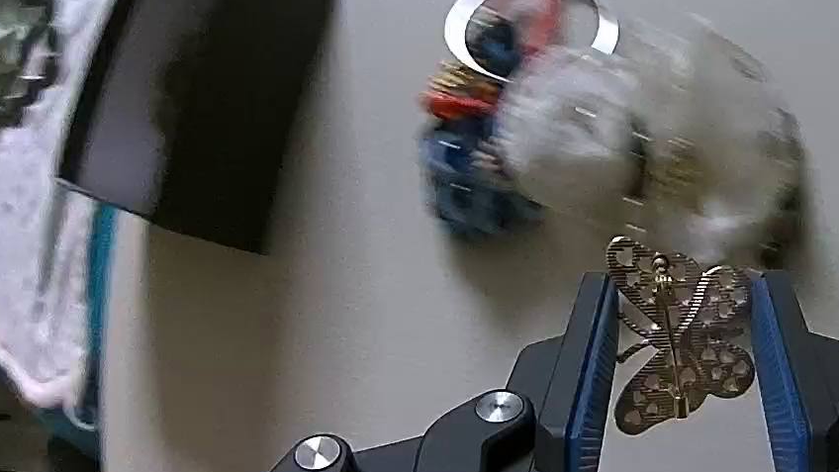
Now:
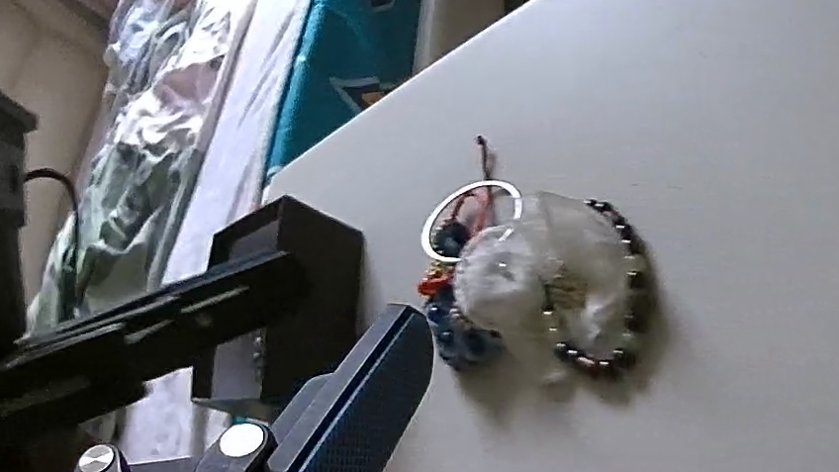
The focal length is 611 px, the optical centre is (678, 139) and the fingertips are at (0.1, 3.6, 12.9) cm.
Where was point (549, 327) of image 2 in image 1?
[631, 223]
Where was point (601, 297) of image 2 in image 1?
[732, 206]
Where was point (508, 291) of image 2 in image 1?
[588, 154]
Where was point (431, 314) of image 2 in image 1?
[443, 151]
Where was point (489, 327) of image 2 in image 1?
[535, 195]
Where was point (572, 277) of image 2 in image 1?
[695, 165]
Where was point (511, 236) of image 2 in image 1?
[602, 73]
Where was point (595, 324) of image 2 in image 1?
[713, 242]
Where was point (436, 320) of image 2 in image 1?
[452, 163]
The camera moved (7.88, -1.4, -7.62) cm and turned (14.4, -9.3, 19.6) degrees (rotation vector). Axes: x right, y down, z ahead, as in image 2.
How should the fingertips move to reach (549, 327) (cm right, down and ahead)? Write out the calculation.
In image 1: (631, 223)
Lens distortion: small
With the camera's turn undone = (631, 223) rotated by (-14.4, 9.3, -19.6) degrees = (790, 381)
Disparity in x = 790 - 549 = 241 px
Pixels from centre = 790 - 678 = 112 px
Depth = (focal length * move right - pixels from centre * move ahead) / disparity = (611 * 7.88 - 112 * (-7.62)) / 241 = (4814.68 - (-853.44)) / 241 = 5668.12 / 241 = 23.5 cm
Right of the camera ≈ -5.2 cm
Down from the camera ≈ 7.6 cm
Offset = (right, down, depth) - fingertips = (-5.2, 7.6, 23.5) - (0.1, 3.6, 12.9) = (-5.3, 4.0, 10.6) cm
Between the fingers? no
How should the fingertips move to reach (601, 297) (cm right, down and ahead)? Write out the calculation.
In image 1: (732, 206)
Lens distortion: small
With the camera's turn undone = (732, 206) rotated by (-14.4, 9.3, -19.6) degrees = (888, 329)
Disparity in x = 888 - 601 = 287 px
Pixels from centre = 888 - 678 = 210 px
Depth = (focal length * move right - pixels from centre * move ahead) / disparity = (611 * 7.88 - 210 * (-7.62)) / 287 = (4814.68 - (-1600.2)) / 287 = 6414.88 / 287 = 22.4 cm
Right of the camera ≈ -2.9 cm
Down from the camera ≈ 5.9 cm
Offset = (right, down, depth) - fingertips = (-2.9, 5.9, 22.4) - (0.1, 3.6, 12.9) = (-3.0, 2.3, 9.5) cm
Between the fingers? no
